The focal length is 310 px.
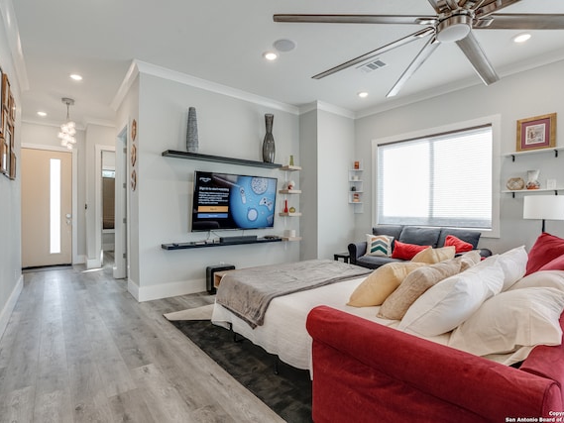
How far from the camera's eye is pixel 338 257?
509 cm

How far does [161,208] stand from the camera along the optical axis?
4.00 m

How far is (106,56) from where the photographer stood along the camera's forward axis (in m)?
3.60

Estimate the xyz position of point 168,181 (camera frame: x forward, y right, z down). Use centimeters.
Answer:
(408, -153, -40)

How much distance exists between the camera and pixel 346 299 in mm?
2170

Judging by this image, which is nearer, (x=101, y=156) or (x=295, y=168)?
(x=295, y=168)

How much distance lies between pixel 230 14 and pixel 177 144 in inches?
72.9

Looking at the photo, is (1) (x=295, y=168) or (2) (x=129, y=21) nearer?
(2) (x=129, y=21)

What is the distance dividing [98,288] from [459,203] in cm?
538

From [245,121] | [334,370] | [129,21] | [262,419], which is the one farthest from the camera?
[245,121]

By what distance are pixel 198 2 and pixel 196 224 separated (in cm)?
257

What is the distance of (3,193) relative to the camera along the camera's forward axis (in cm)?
283

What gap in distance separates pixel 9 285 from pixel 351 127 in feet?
18.0

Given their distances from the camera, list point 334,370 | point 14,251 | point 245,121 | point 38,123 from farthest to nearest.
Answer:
point 38,123
point 245,121
point 14,251
point 334,370

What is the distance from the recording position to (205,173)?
13.7ft

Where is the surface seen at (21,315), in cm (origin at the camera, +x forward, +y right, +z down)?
(325, -283, 113)

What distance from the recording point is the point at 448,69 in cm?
405

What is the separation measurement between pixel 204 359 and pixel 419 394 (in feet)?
5.78

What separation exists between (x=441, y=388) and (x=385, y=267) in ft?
3.47

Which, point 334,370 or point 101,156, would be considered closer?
point 334,370

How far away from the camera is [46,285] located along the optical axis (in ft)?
14.8

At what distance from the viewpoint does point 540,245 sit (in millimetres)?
2419

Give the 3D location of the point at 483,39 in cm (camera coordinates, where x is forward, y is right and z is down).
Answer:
(333, 214, -184)
